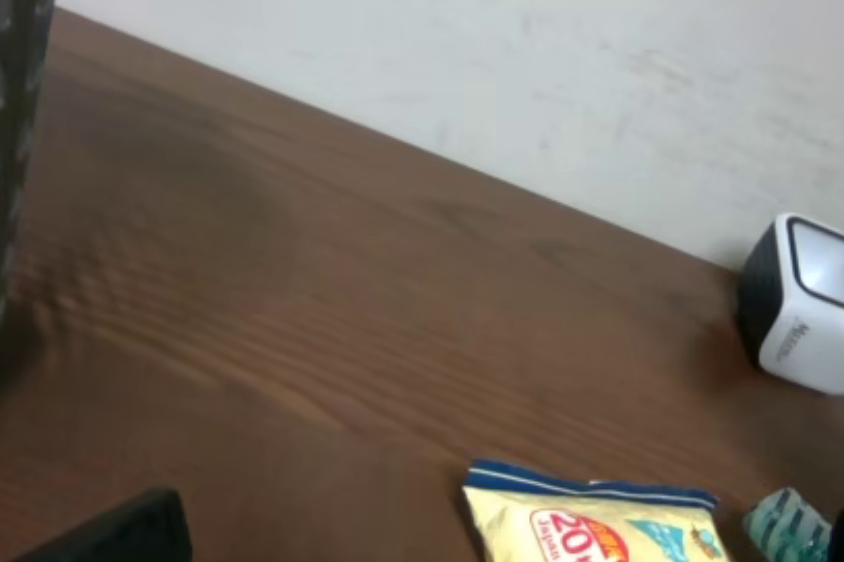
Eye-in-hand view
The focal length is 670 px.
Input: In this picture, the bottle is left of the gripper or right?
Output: right
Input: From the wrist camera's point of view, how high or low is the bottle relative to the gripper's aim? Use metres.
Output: down: 0.178
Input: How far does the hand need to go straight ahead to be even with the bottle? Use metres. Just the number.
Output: 0.172
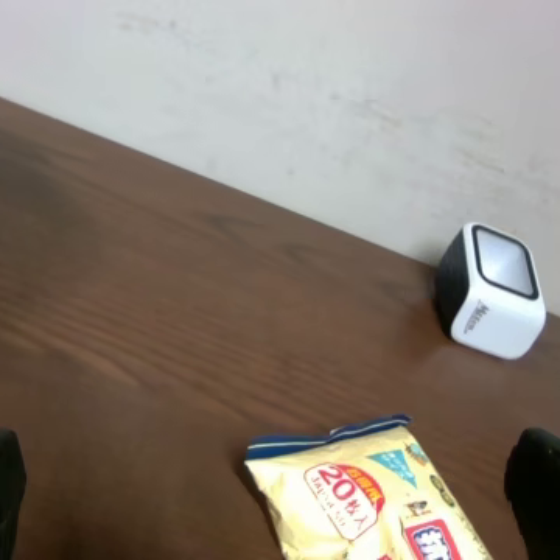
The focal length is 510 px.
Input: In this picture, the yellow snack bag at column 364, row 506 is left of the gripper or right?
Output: right
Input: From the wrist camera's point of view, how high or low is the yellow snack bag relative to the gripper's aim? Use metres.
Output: down: 0.143
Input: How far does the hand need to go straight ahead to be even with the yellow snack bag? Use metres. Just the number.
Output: 0.109
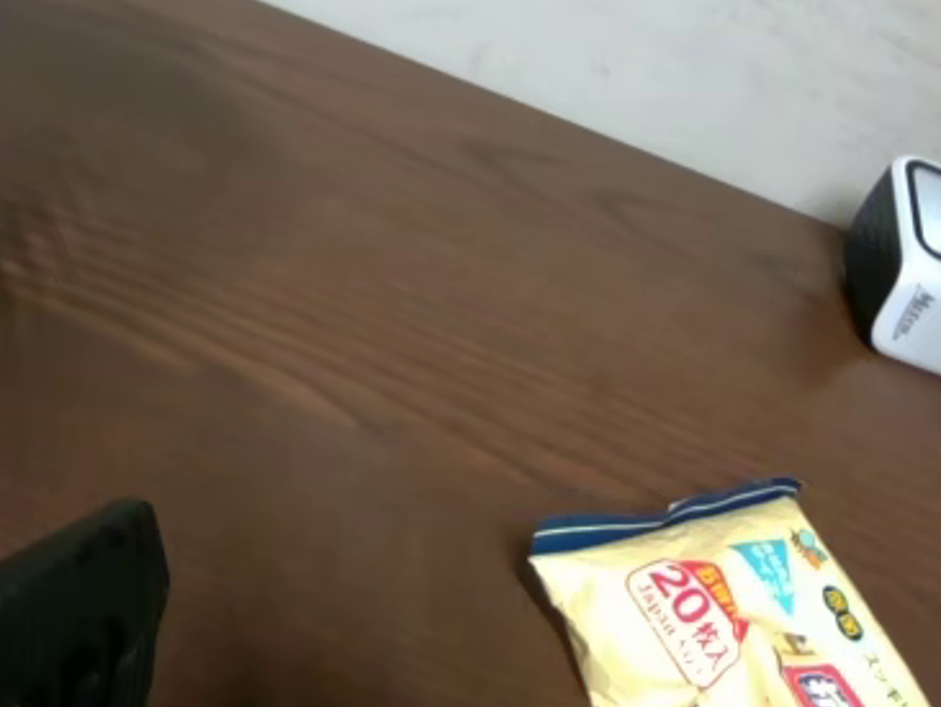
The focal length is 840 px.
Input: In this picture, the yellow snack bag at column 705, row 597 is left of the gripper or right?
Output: right
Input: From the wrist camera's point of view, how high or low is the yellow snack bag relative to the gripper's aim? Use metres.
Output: down: 0.139
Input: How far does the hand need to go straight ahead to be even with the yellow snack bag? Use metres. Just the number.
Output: 0.116
